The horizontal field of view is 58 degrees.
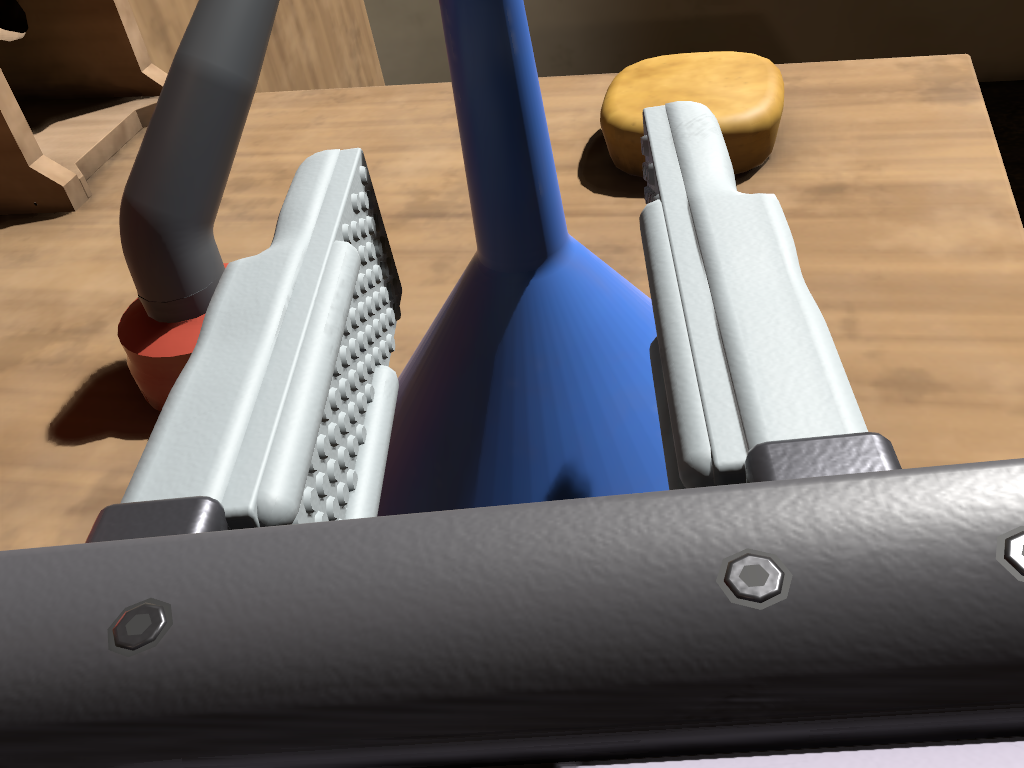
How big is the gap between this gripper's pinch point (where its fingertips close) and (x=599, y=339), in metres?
0.032

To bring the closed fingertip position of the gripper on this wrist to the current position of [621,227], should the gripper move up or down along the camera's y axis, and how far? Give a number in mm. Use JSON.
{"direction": "up", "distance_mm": 22}

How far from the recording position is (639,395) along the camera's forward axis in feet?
0.561

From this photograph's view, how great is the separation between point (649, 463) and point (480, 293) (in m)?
0.044

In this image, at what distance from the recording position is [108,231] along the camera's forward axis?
35.9 cm

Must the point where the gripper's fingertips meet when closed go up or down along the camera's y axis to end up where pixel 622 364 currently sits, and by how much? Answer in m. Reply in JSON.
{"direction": "down", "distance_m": 0.025}

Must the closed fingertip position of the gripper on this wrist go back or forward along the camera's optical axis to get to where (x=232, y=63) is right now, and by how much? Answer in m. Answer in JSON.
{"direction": "forward", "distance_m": 0.086}

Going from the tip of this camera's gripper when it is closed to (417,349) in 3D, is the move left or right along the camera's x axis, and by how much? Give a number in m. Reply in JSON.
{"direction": "left", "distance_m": 0.020}

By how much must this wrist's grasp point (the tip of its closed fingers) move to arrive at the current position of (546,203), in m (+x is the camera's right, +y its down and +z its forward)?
(0.006, -0.002, 0.008)

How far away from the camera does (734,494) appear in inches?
2.64

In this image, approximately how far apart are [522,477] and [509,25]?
0.252ft

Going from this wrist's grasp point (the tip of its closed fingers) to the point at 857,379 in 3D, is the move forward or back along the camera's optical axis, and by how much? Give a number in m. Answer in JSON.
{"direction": "forward", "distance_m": 0.084}

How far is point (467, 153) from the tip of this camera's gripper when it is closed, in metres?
0.013

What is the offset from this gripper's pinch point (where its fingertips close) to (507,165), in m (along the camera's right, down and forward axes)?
(-0.001, -0.007, 0.002)

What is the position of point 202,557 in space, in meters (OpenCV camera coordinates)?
(-0.024, 0.013, 0.071)

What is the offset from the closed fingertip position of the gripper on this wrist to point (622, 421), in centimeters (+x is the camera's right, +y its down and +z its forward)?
(2.0, 3.6, 1.8)

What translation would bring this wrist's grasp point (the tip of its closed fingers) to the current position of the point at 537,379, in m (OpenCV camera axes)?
(0.004, 0.028, 0.016)

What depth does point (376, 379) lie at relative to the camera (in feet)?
0.446

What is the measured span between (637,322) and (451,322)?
0.115 feet

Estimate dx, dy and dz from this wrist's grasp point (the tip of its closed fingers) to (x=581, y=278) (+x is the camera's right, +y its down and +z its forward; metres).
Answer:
(0.012, 0.010, 0.018)
